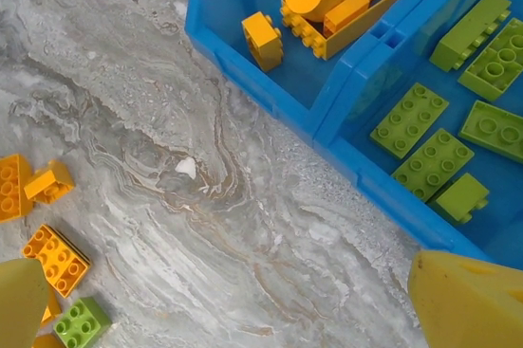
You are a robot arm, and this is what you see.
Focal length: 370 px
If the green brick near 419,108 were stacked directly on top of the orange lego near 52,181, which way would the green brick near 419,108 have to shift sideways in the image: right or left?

left

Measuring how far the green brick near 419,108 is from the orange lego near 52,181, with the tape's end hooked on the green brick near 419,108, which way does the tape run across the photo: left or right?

left

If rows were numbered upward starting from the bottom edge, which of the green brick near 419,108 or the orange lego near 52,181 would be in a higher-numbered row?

the green brick

